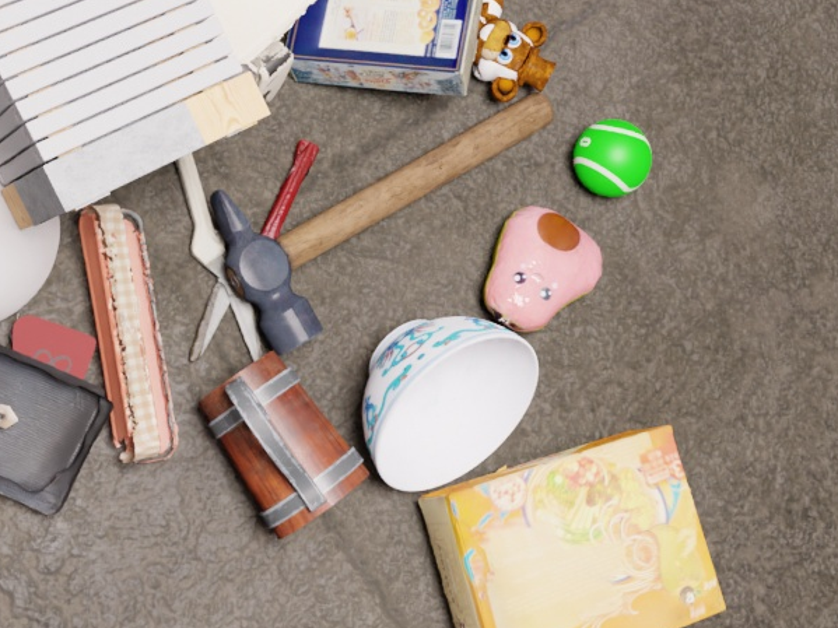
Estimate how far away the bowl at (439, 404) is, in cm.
95.5
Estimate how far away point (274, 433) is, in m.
0.858
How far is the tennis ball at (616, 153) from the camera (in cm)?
107.9
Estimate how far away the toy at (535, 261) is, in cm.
103.4
